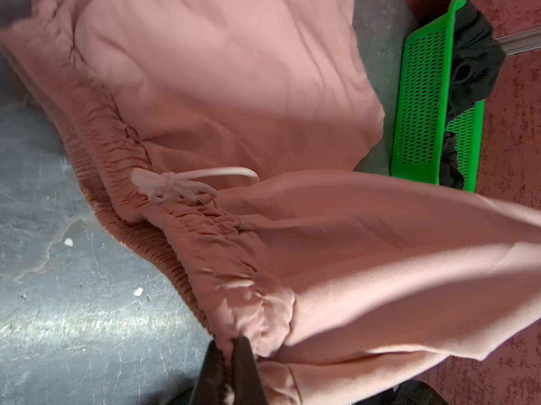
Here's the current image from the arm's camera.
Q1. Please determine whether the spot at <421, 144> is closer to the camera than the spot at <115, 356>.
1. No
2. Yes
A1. 1

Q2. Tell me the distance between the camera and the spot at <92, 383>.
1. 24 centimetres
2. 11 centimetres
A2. 1

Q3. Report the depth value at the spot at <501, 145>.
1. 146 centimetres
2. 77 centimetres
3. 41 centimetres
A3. 2

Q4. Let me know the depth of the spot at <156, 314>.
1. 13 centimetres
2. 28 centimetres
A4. 2

